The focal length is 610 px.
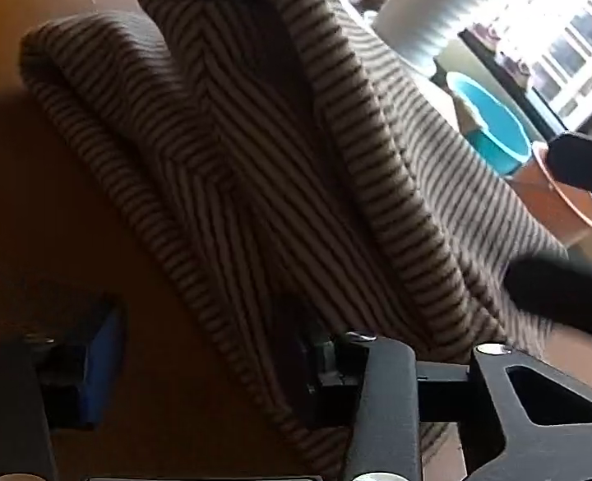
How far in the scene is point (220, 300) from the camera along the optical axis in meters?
0.183

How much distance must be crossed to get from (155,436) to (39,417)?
0.093 m

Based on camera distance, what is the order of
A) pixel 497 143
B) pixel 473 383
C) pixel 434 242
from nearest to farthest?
1. pixel 473 383
2. pixel 434 242
3. pixel 497 143

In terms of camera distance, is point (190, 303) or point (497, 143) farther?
point (497, 143)

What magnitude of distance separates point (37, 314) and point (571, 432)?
0.460 feet

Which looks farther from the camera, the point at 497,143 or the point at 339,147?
the point at 497,143

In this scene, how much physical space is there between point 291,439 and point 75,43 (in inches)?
5.81

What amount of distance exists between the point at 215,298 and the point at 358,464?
0.381 feet

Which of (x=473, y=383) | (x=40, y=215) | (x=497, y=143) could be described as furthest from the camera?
(x=497, y=143)

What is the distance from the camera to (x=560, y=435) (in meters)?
0.075

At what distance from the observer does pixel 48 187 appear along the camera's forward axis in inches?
7.53

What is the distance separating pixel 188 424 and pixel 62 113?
0.373 feet

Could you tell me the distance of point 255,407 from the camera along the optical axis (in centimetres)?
18.9

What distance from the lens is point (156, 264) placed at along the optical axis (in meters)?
0.200

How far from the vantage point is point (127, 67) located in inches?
7.33

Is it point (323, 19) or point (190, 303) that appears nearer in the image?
point (323, 19)

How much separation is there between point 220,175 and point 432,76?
199.3 cm

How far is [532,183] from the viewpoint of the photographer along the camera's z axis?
1.549m

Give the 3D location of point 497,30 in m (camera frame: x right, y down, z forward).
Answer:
(0.764, -0.741, 2.088)

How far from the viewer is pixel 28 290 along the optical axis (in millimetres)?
165

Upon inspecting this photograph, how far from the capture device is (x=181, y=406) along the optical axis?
6.85 inches

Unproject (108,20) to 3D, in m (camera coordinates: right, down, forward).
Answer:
(-0.063, -0.075, 0.194)

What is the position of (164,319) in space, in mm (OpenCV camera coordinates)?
(-41, 25, 189)
